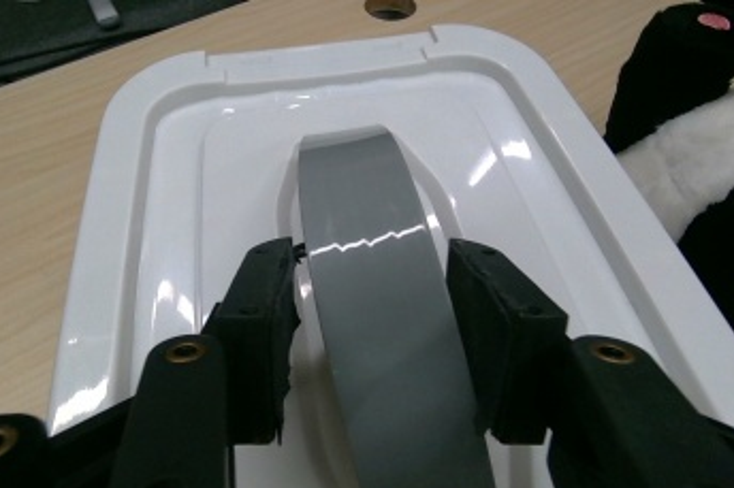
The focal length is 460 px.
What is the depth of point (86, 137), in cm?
34.8
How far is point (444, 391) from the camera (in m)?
0.091
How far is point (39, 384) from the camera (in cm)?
24.7
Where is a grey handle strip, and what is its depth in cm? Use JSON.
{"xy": [380, 295], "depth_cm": 9.7}
